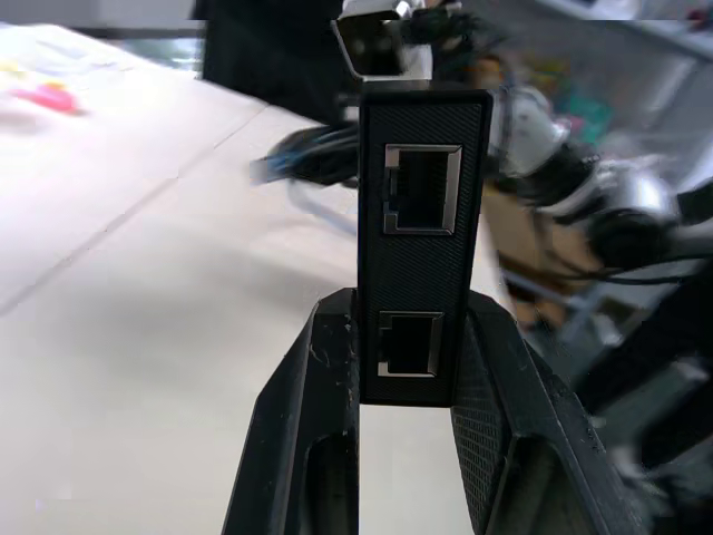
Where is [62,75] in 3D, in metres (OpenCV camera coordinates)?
(-0.362, -0.240, 0.534)

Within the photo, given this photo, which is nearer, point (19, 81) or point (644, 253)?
point (644, 253)

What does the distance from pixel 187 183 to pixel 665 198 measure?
41.8 centimetres

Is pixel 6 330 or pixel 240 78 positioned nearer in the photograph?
pixel 6 330

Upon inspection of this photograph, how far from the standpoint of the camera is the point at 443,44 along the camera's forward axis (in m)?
0.249

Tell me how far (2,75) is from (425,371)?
597 mm

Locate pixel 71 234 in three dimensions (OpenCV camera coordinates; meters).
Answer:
(-0.212, -0.026, 0.323)

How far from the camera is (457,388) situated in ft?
0.279

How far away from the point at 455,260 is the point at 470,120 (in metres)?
0.024

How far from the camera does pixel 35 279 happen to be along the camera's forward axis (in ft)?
0.916

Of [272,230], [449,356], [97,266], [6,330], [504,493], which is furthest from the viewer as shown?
[272,230]

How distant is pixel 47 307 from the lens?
0.266m

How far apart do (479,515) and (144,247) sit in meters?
0.332

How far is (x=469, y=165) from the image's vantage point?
75 millimetres

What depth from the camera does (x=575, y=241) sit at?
0.358 m

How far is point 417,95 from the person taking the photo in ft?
0.239

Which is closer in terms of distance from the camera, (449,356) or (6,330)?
(449,356)

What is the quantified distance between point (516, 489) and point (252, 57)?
891mm

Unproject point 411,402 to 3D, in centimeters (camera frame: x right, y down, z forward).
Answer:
(1.1, 2.7, 8.9)

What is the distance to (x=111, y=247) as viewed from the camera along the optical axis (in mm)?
326

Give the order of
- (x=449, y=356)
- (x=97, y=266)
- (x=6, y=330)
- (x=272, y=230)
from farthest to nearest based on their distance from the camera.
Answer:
(x=272, y=230), (x=97, y=266), (x=6, y=330), (x=449, y=356)

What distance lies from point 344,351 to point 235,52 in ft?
2.896

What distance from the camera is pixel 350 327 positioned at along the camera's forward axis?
78 millimetres
